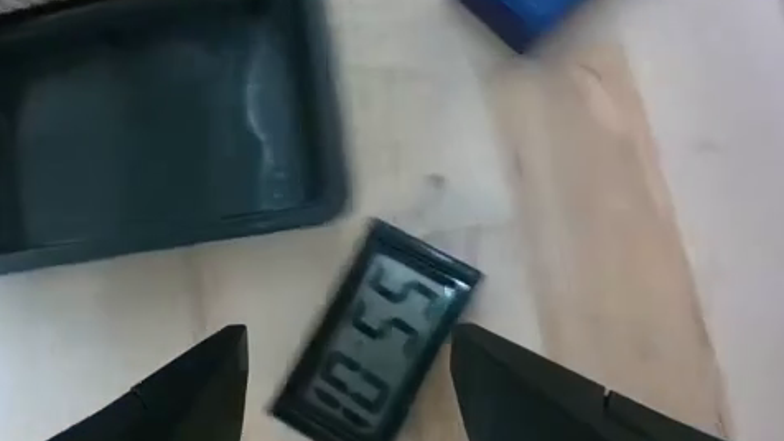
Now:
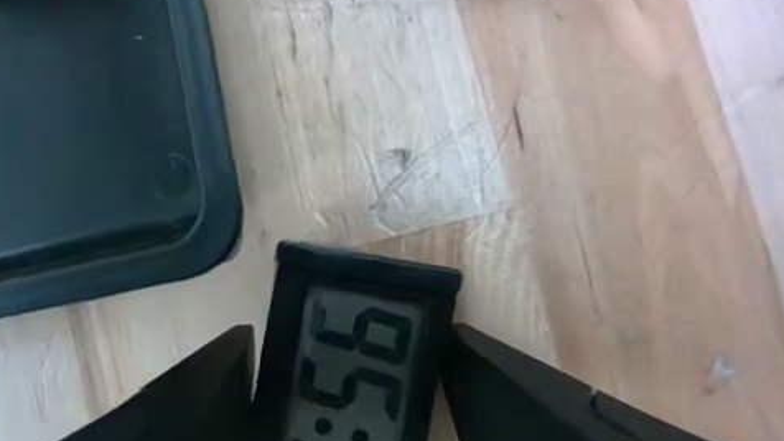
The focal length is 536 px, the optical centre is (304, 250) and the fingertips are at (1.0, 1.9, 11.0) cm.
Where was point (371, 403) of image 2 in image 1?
[395, 342]
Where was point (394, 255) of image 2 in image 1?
[435, 247]
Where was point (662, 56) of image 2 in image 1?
[620, 124]
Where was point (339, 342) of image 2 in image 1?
[387, 296]
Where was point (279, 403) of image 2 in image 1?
[333, 322]
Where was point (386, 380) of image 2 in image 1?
[410, 331]
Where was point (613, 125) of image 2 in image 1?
[584, 169]
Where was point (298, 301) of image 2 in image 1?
[366, 260]
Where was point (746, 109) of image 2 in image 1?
[676, 163]
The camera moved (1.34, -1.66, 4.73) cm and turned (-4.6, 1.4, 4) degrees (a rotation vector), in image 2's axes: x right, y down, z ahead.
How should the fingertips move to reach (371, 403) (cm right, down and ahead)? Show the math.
In image 1: (395, 342)
Lens distortion: small
Without the rotation = (395, 342) rotated by (4.6, -1.4, -4) degrees = (385, 292)
Parallax in y = 292 - 403 = -111 px
Pixels from centre = 292 - 250 = 42 px
Depth = (focal length * move down - pixels from centre * move ahead) / parallax = (536 * (-1.66) - 42 * 4.73) / (-111) = (-889.76 - 198.66) / (-111) = -1088.42 / (-111) = 9.8 cm
Right of the camera = (x - centre x) * depth / focal length = (371 - 304) * 9.8 / 536 = 1.2 cm
Down from the camera = (y - centre y) * depth / focal length = (403 - 250) * 9.8 / 536 = 2.8 cm
Offset = (right, down, depth) - fingertips = (1.2, 2.8, 9.8) - (1.0, 1.9, 11.0) = (0.2, 0.9, -1.2) cm
Is that point where the fingertips would close? yes
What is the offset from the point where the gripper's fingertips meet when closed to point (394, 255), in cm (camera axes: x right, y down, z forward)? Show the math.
In image 1: (435, 247)
Lens distortion: small
Without the rotation = (435, 247) rotated by (4.6, -1.4, -4) degrees = (420, 195)
Parallax in y = 195 - 255 = -60 px
Pixels from centre = 195 - 250 = -55 px
Depth = (focal length * move down - pixels from centre * move ahead) / parallax = (536 * (-1.66) - (-55) * 4.73) / (-60) = (-889.76 - (-260.15)) / (-60) = -629.61 / (-60) = 10.5 cm
Right of the camera = (x - centre x) * depth / focal length = (394 - 304) * 10.5 / 536 = 1.8 cm
Down from the camera = (y - centre y) * depth / focal length = (255 - 250) * 10.5 / 536 = 0.1 cm
Offset = (right, down, depth) - fingertips = (1.8, 0.1, 10.5) - (1.0, 1.9, 11.0) = (0.8, -1.8, -0.5) cm
Is that point where the fingertips would close? no
